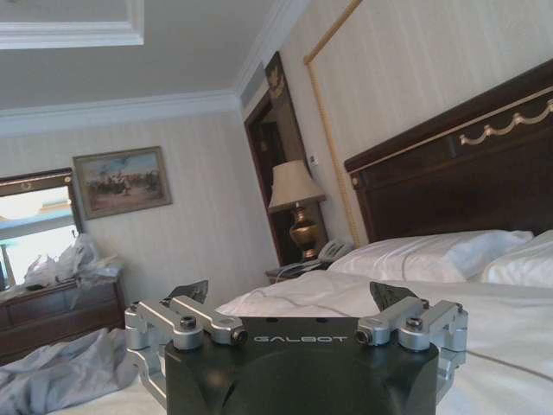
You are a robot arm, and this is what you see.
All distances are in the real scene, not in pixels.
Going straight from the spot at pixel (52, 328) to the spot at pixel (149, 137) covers 190 cm.
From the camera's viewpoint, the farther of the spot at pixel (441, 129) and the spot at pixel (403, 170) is the spot at pixel (403, 170).
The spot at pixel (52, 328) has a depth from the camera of 250 cm.
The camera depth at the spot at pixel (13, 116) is 300 cm.
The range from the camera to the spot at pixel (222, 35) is 271 cm.
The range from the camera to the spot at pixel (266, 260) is 364 cm.
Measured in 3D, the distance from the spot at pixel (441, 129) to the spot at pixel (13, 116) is 346 cm.
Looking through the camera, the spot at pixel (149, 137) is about 341 cm away.
